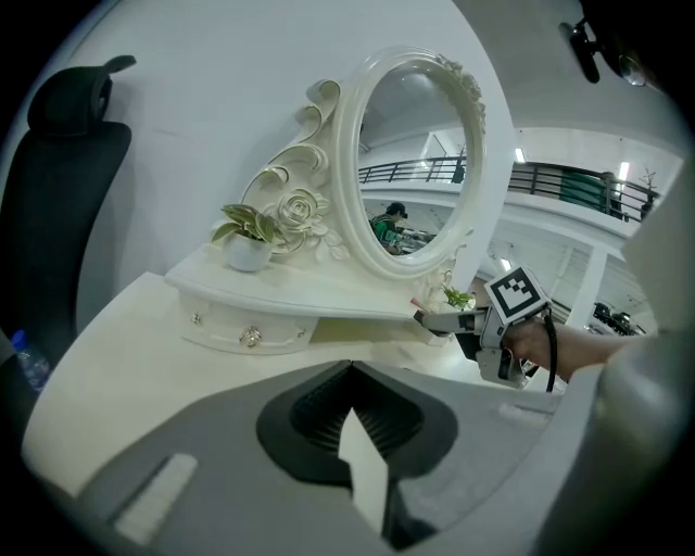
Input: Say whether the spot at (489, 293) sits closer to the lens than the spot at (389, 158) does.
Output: Yes.
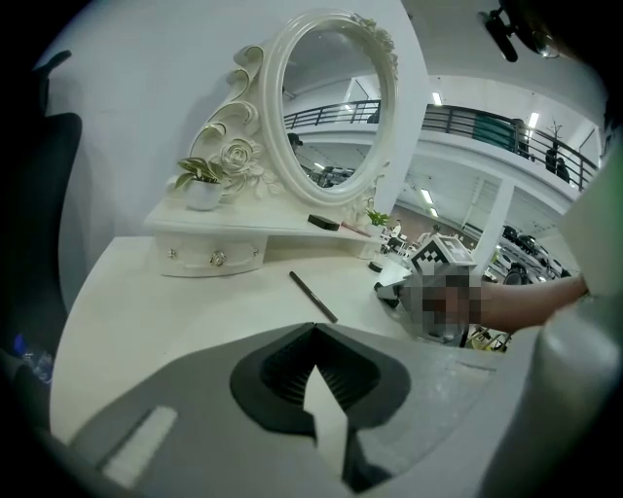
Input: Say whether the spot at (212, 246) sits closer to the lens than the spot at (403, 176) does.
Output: Yes.
